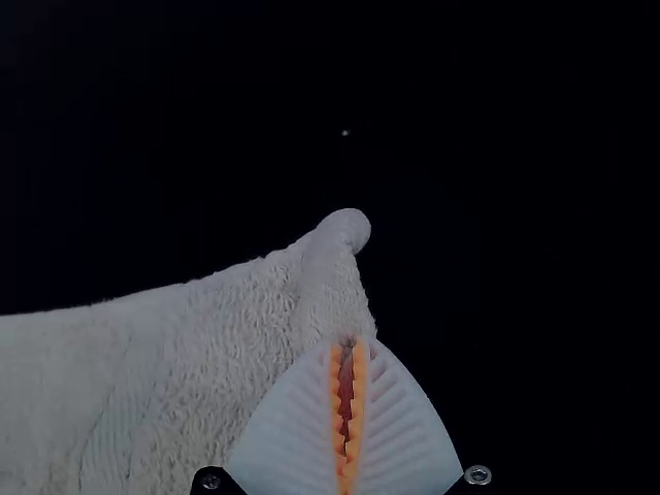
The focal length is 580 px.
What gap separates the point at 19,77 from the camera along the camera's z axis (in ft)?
1.099

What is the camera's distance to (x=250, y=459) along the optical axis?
3.87 inches

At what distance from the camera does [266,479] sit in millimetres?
95
